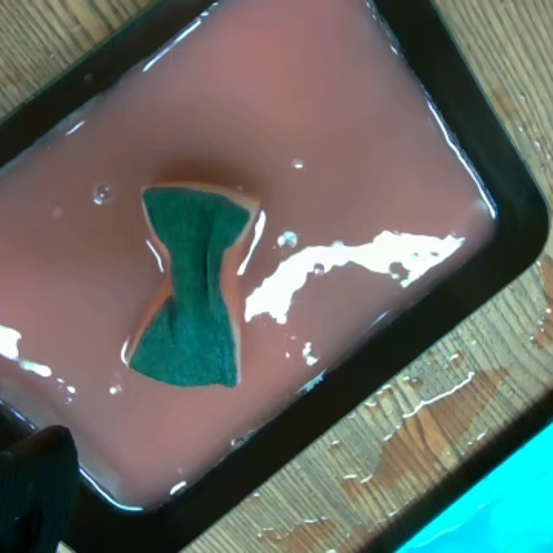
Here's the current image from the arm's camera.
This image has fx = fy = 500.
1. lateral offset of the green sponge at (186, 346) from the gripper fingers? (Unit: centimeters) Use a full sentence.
For the fingers to line up with the green sponge, the hand should shift 5.9 centimetres left.
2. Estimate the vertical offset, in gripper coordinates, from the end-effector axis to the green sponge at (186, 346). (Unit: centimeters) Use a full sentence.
The TCP, moving up or down in gripper coordinates to center on the green sponge at (186, 346), needs to go 5.4 centimetres down.
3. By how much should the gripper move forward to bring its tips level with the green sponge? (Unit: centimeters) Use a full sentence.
The green sponge lies ahead of the gripper tips, along the gripper axis, by 11.6 centimetres.
